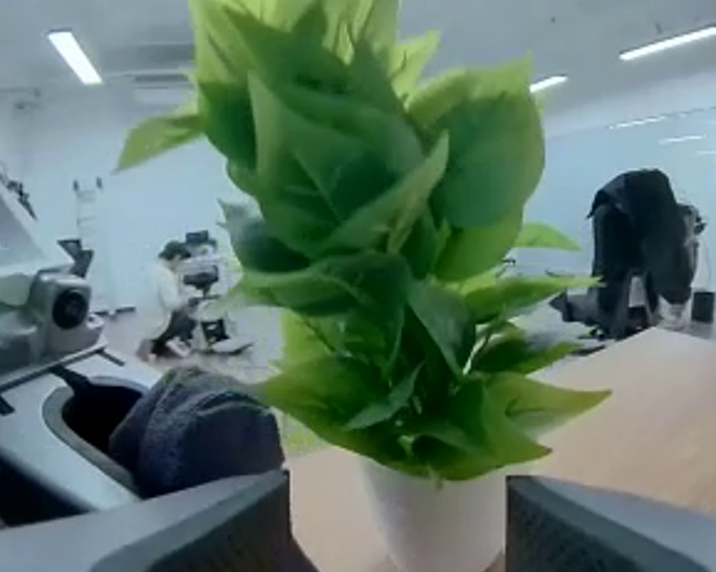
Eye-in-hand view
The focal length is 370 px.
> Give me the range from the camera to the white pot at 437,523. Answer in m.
0.185
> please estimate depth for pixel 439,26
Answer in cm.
421.3
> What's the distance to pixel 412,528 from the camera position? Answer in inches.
7.5
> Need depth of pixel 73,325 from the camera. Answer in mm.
159
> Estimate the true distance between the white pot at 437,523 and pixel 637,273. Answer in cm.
196.4
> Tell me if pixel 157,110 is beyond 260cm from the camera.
yep
